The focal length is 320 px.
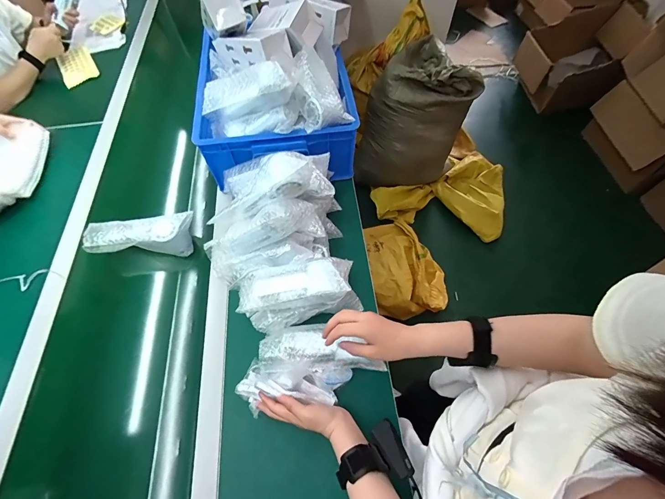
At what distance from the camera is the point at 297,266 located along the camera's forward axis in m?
0.56

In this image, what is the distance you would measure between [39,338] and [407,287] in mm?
1049

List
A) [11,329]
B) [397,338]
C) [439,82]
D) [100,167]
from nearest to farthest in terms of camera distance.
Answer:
[397,338] → [11,329] → [100,167] → [439,82]

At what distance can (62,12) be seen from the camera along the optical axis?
0.99 m

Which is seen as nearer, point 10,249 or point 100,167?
point 10,249

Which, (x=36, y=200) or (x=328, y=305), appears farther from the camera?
(x=36, y=200)

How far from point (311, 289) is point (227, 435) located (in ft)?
1.18

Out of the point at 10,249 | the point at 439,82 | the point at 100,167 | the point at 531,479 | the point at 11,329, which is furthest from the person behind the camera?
the point at 439,82

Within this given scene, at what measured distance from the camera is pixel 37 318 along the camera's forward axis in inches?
24.41

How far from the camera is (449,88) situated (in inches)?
51.61

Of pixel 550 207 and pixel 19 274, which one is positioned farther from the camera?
pixel 550 207

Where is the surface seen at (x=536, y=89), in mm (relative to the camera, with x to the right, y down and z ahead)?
(1186, -929, 1832)

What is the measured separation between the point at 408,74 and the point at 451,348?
1241mm

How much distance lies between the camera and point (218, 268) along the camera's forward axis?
62.1cm

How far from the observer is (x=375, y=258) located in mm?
1266

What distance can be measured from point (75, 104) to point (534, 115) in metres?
2.39

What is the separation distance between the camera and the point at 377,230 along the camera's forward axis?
1386mm

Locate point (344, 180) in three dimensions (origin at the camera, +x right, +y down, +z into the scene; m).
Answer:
(0.029, -0.169, 0.769)

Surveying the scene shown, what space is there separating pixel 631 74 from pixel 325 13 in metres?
1.83

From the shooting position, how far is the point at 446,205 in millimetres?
1607

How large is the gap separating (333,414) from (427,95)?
4.196ft

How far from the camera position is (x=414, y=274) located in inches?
48.98

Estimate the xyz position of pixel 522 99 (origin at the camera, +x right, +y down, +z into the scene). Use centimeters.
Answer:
(128.7, -101.8, 213.4)
